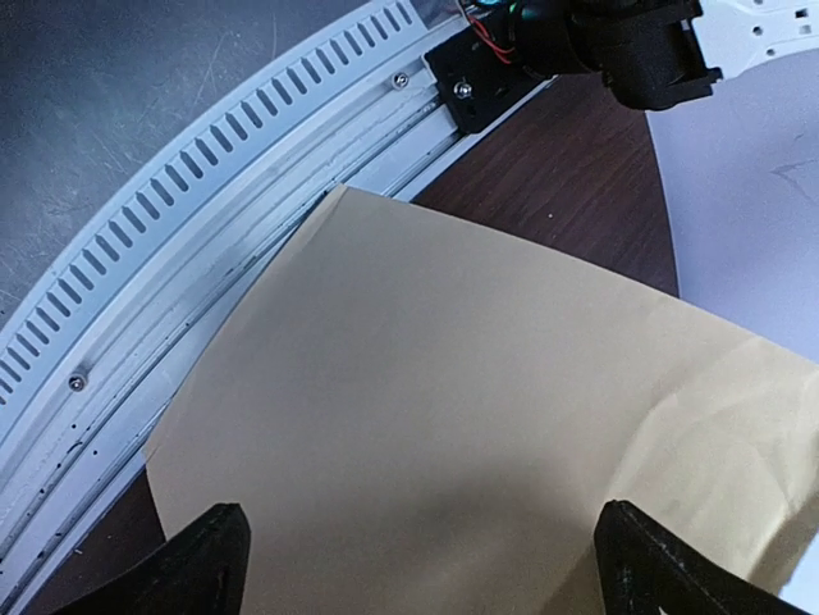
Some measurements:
How long is a straight line from the fingertips to the slotted metal rail at pixel [230, 218], in cm? Roughly is fine.

20

